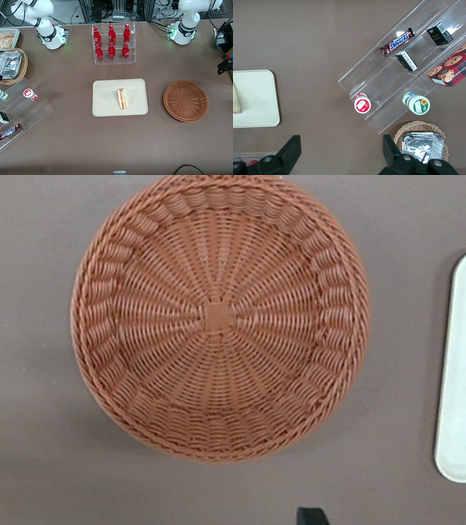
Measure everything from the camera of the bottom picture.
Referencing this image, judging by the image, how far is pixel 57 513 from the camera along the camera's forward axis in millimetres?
609

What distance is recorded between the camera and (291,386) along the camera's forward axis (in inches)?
22.88

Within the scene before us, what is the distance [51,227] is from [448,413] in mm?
481

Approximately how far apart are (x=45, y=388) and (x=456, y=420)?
0.46 meters

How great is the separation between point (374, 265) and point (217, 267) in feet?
0.56

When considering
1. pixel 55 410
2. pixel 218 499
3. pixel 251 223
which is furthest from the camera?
pixel 218 499

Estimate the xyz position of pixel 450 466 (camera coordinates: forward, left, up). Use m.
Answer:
(0.632, -0.246, -0.133)

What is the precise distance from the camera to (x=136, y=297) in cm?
55.3

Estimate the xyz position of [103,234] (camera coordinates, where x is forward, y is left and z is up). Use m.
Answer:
(0.492, 0.123, 0.109)

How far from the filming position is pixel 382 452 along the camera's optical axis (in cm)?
62.7

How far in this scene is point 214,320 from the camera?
564mm

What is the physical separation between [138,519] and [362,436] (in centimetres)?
27.8

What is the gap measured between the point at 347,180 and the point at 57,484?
46.3cm

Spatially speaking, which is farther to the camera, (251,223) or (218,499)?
(218,499)

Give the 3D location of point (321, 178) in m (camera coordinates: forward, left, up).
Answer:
(0.557, -0.090, 0.177)

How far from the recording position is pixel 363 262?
57.9 cm

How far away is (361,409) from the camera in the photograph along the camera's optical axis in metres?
0.61

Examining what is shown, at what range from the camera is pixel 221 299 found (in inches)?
21.99

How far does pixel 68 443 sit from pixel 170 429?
128 millimetres

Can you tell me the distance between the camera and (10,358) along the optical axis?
22.27 inches

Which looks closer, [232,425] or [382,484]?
[232,425]

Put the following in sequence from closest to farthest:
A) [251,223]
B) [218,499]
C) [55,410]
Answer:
[251,223], [55,410], [218,499]
